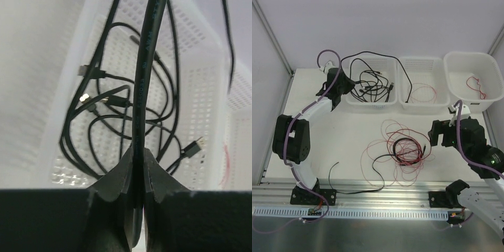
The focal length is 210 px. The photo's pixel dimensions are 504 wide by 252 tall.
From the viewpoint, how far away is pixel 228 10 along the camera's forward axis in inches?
12.38

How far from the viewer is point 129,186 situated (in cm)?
8.6

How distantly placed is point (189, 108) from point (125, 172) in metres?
0.313

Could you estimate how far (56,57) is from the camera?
0.950ft

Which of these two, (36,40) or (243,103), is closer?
(36,40)

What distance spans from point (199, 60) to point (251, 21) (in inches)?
4.00

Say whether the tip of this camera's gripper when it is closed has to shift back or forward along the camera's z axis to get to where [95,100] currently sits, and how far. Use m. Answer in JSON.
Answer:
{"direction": "forward", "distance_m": 0.136}

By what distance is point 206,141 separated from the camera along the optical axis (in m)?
0.337

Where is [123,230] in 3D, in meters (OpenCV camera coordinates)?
(-0.001, 0.033, 0.064)

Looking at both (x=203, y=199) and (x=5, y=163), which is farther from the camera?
(x=5, y=163)

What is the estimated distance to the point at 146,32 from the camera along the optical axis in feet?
0.282

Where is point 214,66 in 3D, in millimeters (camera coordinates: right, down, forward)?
(162, -110, 369)

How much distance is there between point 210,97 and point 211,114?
33 millimetres

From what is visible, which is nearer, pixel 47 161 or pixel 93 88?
pixel 47 161

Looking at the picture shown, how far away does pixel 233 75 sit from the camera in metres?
0.403

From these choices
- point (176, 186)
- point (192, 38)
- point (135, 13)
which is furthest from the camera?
point (192, 38)

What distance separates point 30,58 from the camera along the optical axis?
0.270 meters

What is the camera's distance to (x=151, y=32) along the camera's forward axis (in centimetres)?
8.6

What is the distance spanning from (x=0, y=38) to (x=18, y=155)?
0.140 m

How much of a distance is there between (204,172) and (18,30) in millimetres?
328

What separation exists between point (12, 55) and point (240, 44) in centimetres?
37.9

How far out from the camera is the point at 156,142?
378 mm

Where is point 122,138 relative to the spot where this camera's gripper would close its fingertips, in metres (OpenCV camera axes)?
(-0.015, 0.001, 0.179)

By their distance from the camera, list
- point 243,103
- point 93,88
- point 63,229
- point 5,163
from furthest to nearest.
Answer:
1. point 243,103
2. point 93,88
3. point 5,163
4. point 63,229

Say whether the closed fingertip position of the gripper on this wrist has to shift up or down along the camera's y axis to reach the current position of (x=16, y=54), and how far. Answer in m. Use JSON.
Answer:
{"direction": "up", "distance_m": 0.107}

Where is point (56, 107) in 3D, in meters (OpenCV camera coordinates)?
(-0.060, -0.016, 0.184)

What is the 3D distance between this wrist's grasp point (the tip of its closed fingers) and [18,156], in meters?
0.173
